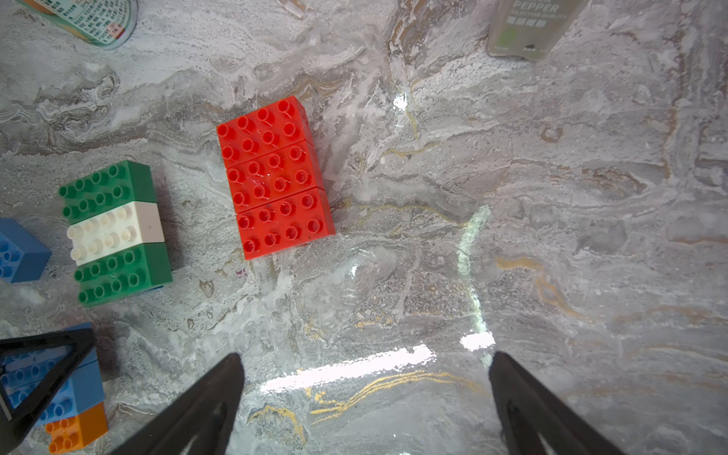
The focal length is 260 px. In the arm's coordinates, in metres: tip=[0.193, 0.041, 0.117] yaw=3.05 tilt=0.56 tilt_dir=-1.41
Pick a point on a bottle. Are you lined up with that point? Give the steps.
Bottle: pixel (102, 21)
Where the gripper would land: (387, 303)
Error right in the picture ~ -0.255 m
Error up in the picture ~ 0.229 m
Picture right, in the arm's axes = (cos(yaw), sin(yaw)) = (cos(3.05), sin(3.05)) = (-0.996, 0.091)
Picture up, in the arm's axes = (-sin(yaw), cos(yaw)) = (-0.091, -0.996)
Move = error right * picture right + error up * picture up = -0.255 * (-0.996, 0.091) + 0.229 * (-0.091, -0.996) = (0.233, -0.251) m
Target = tip + move = (0.193, 0.041) + (0.233, -0.251) = (0.426, -0.210) m
Distance to move = sqrt(0.233**2 + (-0.251)**2) = 0.342 m
Lined up (within 0.02 m)? 0.342 >= 0.02, so no
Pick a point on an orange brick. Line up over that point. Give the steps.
Orange brick: pixel (74, 432)
Where the gripper would land: (387, 303)
Error right in the picture ~ -0.240 m
Error up in the picture ~ -0.093 m
Picture right, in the arm's axes = (cos(yaw), sin(yaw)) = (cos(3.05), sin(3.05)) = (-0.996, 0.091)
Picture up, in the arm's axes = (-sin(yaw), cos(yaw)) = (-0.091, -0.996)
Move = error right * picture right + error up * picture up = -0.240 * (-0.996, 0.091) + (-0.093) * (-0.091, -0.996) = (0.248, 0.071) m
Target = tip + move = (0.193, 0.041) + (0.248, 0.071) = (0.441, 0.112) m
Distance to move = sqrt(0.248**2 + 0.071**2) = 0.258 m
Lined up to begin with (within 0.02 m)? 0.258 >= 0.02, so no
